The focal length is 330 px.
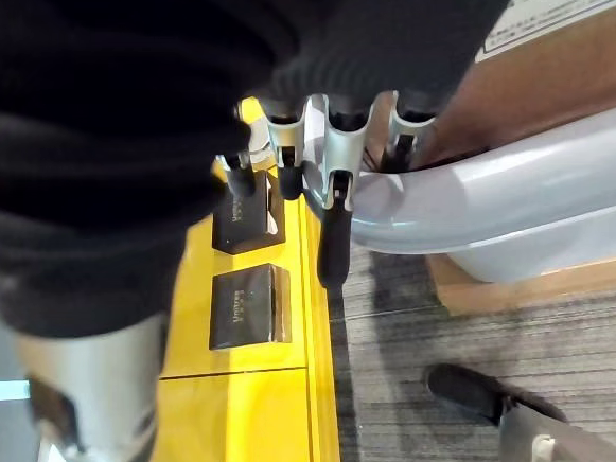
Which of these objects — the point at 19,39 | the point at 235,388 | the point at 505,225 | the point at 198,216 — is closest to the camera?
the point at 19,39

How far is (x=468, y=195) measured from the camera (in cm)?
11.7

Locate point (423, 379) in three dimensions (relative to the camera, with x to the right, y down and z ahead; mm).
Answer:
(198, 256, 579)

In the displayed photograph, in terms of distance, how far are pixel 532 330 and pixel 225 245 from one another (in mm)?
489

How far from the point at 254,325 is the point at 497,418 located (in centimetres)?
38.7

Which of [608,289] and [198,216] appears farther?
[608,289]

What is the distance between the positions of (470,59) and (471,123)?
0.318ft

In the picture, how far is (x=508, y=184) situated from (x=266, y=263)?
15.81 inches

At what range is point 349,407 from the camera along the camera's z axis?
62.1 centimetres

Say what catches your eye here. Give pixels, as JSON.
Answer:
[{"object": "grey plastic box", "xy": [502, 211]}]

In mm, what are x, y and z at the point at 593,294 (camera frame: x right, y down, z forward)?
(419, 93, 507)

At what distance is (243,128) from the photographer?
0.067 m

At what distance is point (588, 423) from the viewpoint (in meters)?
0.473

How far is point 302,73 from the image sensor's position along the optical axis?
0.074m

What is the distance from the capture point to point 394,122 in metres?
0.119

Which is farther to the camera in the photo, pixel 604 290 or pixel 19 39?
pixel 604 290

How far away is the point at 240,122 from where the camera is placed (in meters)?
0.065

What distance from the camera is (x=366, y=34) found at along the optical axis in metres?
0.066
